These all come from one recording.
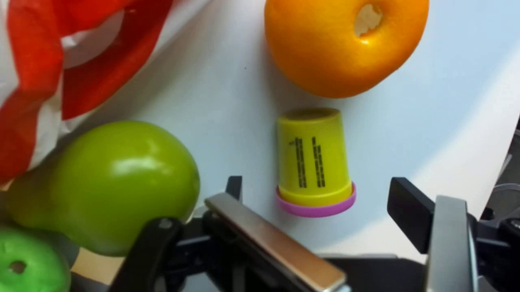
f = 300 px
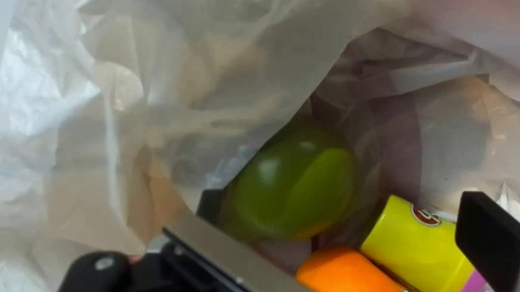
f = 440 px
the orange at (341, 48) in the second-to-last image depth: 0.12 m
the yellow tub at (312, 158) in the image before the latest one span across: 0.04 m
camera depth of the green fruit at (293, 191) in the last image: 0.20 m
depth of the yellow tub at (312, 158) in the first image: 0.17 m
